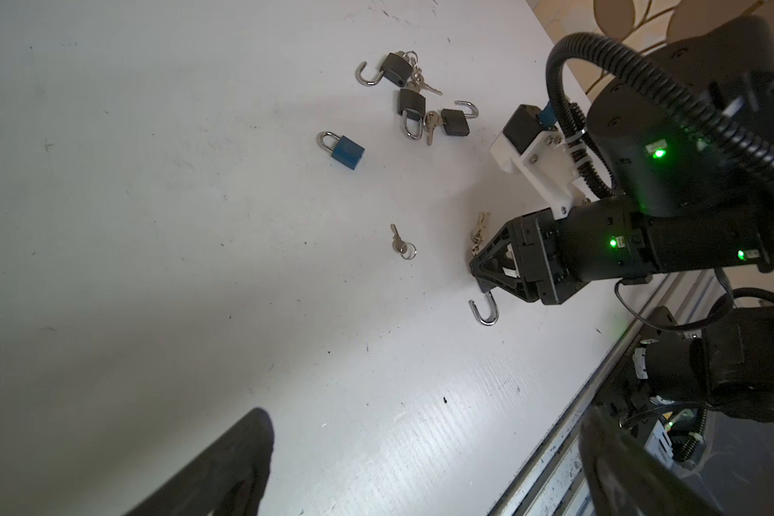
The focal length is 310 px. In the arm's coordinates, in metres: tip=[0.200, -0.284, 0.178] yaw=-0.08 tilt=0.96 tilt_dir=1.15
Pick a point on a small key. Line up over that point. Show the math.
Small key: at (433, 118)
Spot straight below the gripper: (331, 410)
Offset right in the picture ≈ 0.079 m
Offset up in the picture ≈ 0.289 m
Picture right, in the arm's axes = (cos(yaw), sin(yaw)) = (cos(-0.08), sin(-0.08)) = (0.997, -0.080)
Picture up, in the arm's axes = (-sin(yaw), cos(yaw)) = (0.080, 0.997)
Move = offset right · picture right + offset up · picture up = 0.079 · (0.997, -0.080) + 0.289 · (0.080, 0.997) = (0.102, 0.282) m
Target = tip + move = (0.200, -0.284) + (0.102, 0.282) = (0.302, -0.002) m
Distance to move = √(0.102² + 0.282²) = 0.300 m
Already lined up (within 0.02 m)? 0.300 ≥ 0.02, so no
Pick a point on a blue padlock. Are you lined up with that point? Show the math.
Blue padlock: at (347, 152)
Spot straight below the gripper: (331, 410)
Offset right in the picture ≈ -0.012 m (as if seen from straight overhead; perspective puts the point's pixel right of the landing spot)
Offset up in the picture ≈ 0.211 m
Picture right, in the arm's axes = (cos(yaw), sin(yaw)) = (cos(-0.08), sin(-0.08)) = (0.997, -0.080)
Picture up, in the arm's axes = (-sin(yaw), cos(yaw)) = (0.080, 0.997)
Move = offset right · picture right + offset up · picture up = -0.012 · (0.997, -0.080) + 0.211 · (0.080, 0.997) = (0.005, 0.211) m
Target = tip + move = (0.200, -0.284) + (0.005, 0.211) = (0.205, -0.073) m
Distance to move = √(0.005² + 0.211²) = 0.211 m
Lined up (within 0.02 m)? 0.211 ≥ 0.02, so no
